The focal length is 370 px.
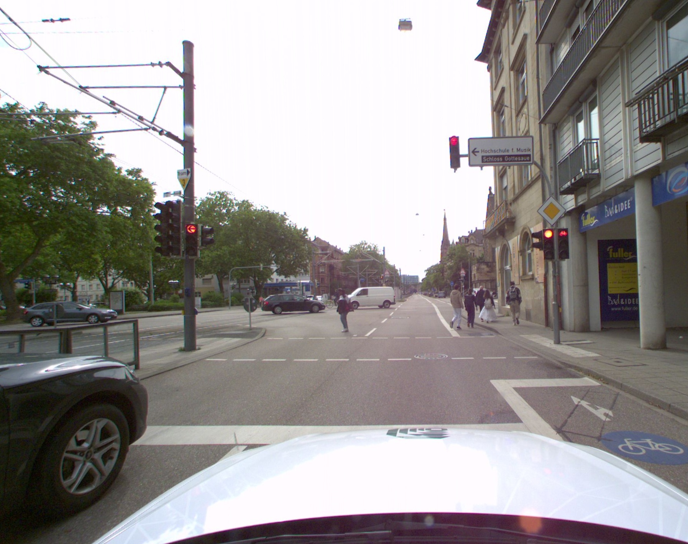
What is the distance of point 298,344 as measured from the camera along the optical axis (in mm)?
10905

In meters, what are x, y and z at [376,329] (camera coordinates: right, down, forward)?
(1.38, 2.33, 15.16)

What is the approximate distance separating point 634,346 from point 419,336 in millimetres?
6245

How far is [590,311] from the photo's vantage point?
35.6ft

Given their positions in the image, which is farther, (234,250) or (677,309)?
(234,250)

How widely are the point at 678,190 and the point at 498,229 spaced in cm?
1227

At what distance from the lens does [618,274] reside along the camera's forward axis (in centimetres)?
1077

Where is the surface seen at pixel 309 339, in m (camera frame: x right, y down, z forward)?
(-1.01, 2.15, 12.28)

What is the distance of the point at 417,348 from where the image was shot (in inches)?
370

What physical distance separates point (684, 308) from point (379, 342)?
9953 millimetres

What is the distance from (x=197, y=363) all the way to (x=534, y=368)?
689 centimetres

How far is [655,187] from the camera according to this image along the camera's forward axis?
23.4 ft

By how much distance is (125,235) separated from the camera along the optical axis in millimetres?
42138

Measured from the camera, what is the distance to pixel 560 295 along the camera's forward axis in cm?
1155

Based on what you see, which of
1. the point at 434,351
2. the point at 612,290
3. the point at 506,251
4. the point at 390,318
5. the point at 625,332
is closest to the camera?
the point at 434,351

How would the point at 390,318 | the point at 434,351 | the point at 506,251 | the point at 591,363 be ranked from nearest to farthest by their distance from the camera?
the point at 591,363 → the point at 434,351 → the point at 506,251 → the point at 390,318

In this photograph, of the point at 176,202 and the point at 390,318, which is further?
the point at 390,318

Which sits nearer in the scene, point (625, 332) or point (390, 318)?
point (625, 332)

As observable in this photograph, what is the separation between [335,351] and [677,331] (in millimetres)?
9999

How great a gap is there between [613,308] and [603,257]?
172 cm

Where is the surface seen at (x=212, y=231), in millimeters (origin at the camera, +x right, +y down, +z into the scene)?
(-3305, -1012, 10524)

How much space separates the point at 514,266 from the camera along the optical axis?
16.7 meters

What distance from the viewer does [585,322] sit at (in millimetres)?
10698
